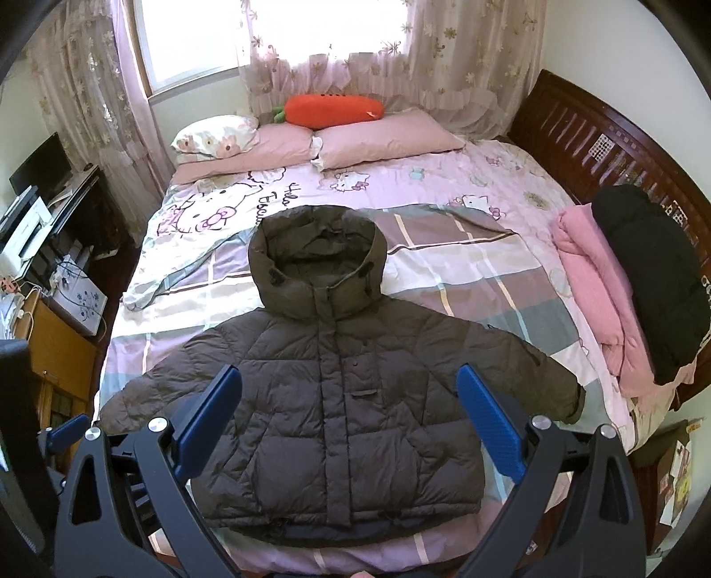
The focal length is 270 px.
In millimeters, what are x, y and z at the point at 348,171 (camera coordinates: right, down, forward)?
(-14, -485, 1035)

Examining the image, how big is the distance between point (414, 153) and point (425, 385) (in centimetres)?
99.6

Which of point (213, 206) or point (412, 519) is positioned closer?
point (412, 519)

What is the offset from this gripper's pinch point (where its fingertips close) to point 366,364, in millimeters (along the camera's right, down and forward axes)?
(32, 120, 444)

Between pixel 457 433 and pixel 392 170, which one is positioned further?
pixel 392 170

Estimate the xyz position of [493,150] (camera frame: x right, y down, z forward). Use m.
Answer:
(0.760, -0.755, 1.187)

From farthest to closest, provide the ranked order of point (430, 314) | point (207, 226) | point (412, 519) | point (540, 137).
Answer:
point (540, 137) > point (207, 226) > point (430, 314) > point (412, 519)

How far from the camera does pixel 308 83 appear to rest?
3.481ft

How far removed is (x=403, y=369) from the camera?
1.827ft

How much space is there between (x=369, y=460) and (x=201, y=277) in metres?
0.657

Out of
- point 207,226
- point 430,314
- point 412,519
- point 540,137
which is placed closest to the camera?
point 412,519

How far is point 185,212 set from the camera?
91.0cm

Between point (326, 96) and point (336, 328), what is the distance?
1.143 metres

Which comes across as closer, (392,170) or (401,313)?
(401,313)

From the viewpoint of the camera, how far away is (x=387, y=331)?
61.0 centimetres

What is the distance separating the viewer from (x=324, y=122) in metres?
1.130

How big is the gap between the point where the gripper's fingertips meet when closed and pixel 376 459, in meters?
0.422

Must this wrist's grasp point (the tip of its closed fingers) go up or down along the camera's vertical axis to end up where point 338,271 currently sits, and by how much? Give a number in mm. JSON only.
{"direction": "up", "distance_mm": 86}

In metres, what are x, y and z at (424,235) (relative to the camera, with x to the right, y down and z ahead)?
(0.223, -0.171, 0.807)

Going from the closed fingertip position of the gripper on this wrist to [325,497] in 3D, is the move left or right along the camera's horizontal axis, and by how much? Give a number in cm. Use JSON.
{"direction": "left", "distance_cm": 5.0}

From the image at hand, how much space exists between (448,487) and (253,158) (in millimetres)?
1284

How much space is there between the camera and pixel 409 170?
1027 millimetres

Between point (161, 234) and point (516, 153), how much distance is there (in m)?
1.793

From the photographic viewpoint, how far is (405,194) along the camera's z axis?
3.055 feet

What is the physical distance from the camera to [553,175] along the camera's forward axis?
3.629 ft

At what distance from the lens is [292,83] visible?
1.043 metres

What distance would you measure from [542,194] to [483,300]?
2.561 feet
